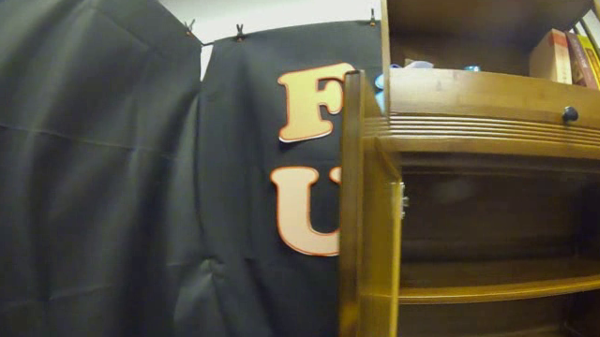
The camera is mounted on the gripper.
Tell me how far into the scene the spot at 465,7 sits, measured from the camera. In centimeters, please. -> It's 66.0 centimeters away.
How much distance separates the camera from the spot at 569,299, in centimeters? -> Close to 50.8 centimeters.
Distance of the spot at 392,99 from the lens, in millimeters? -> The depth is 408 millimeters.
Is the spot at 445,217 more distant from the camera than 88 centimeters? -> no
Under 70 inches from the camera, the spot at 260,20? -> yes
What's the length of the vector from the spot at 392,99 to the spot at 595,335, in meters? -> About 0.801 meters apart.
